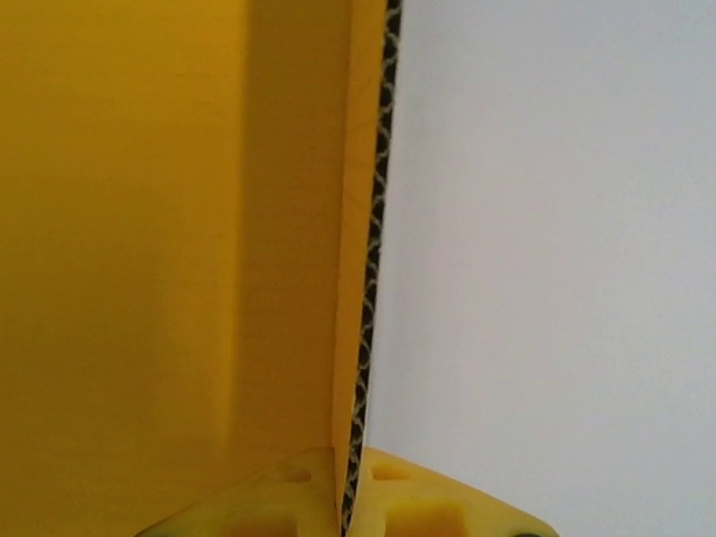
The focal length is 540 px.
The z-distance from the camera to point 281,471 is 8.0 cm.
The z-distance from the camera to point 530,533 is 6.4 cm.
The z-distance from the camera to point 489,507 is 7.0 cm.
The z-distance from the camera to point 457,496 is 7.3 cm.
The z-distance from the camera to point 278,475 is 7.9 cm.
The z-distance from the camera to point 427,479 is 7.6 cm.
